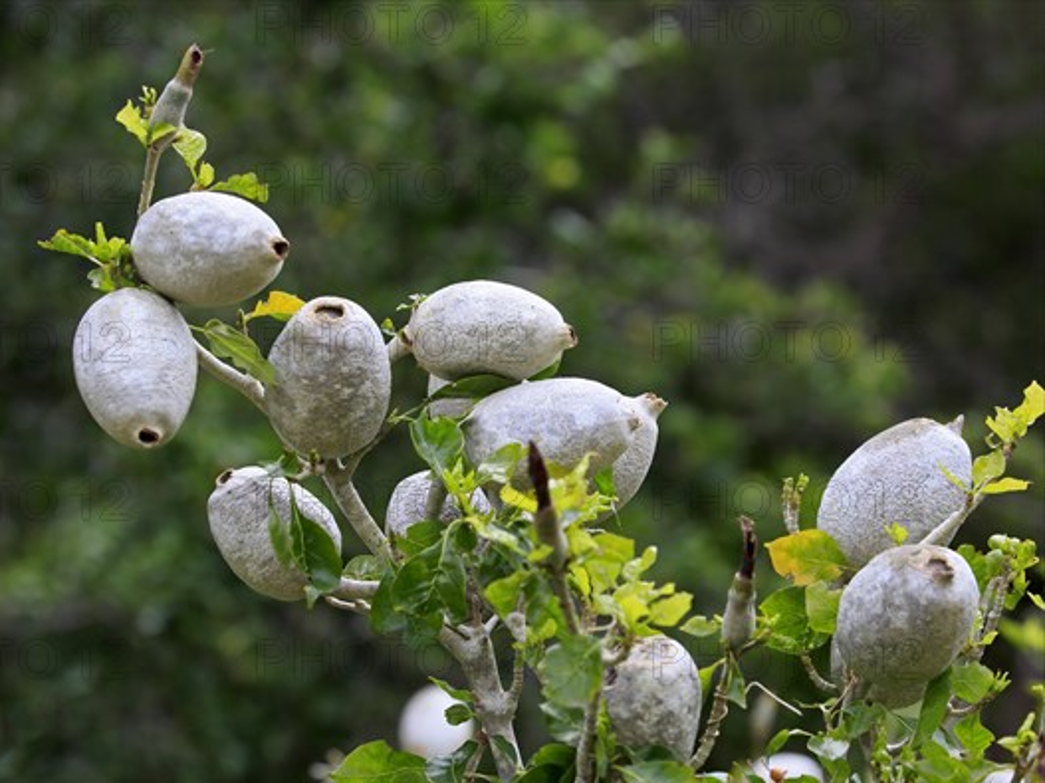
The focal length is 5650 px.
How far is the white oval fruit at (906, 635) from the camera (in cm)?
229.5
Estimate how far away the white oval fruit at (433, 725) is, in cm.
294.7
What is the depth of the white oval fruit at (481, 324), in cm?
234.7
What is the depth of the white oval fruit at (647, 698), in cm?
227.9
